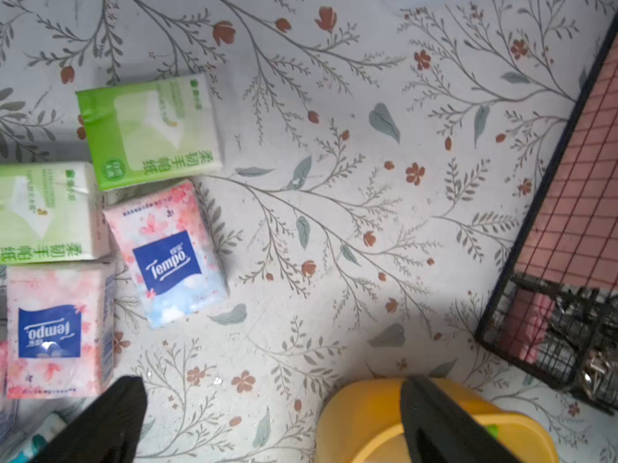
<question>How far away from the fingertips is the green packet at (22,212)?</question>
<answer>15.9cm away.</answer>
